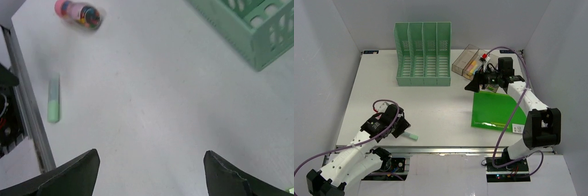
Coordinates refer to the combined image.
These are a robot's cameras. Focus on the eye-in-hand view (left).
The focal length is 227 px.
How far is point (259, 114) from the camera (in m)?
0.293
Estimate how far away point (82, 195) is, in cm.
12.1
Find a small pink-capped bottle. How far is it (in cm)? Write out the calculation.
Location: (79, 13)
Edges: (75, 21), (82, 2)
Span in pixels = sqrt((82 - 75)**2 + (21 - 2)**2) = 20 px
Real span ~ 3.9 cm
Depth = focal length * real span / span in pixels = 227 * 3.9 / 20 = 44.3 cm
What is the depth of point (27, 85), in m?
0.554
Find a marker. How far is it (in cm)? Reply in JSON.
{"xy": [54, 98], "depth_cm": 47.0}
